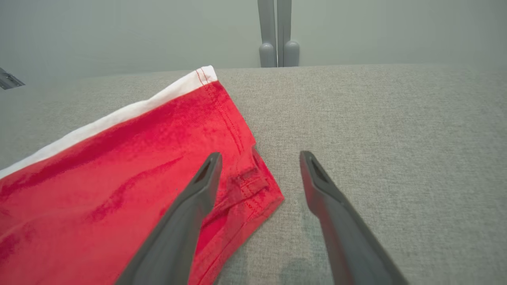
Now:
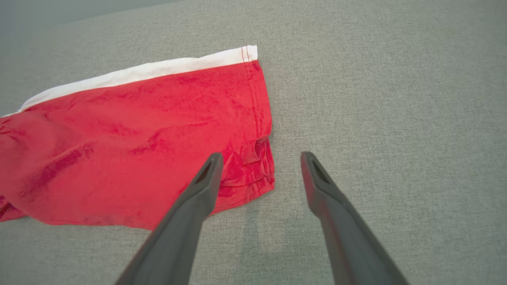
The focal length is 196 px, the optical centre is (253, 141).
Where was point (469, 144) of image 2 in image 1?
out of view
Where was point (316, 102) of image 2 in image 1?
[434, 263]
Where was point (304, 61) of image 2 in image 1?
[402, 182]
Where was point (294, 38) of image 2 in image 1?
[380, 141]
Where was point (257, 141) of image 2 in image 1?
moved
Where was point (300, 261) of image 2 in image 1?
out of view
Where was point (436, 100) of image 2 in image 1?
out of view
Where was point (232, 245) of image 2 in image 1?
out of view
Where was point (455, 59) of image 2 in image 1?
out of view
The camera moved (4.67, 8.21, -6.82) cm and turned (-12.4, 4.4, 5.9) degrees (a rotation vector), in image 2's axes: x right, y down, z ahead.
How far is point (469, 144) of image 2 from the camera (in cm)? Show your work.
Match in image 1: out of view, so can't triangulate
Estimated depth: about 18.7 cm
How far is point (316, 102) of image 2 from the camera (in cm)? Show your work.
Match in image 1: (434, 263)
Lens distortion: too large to triangulate
Estimated depth: about 21.2 cm
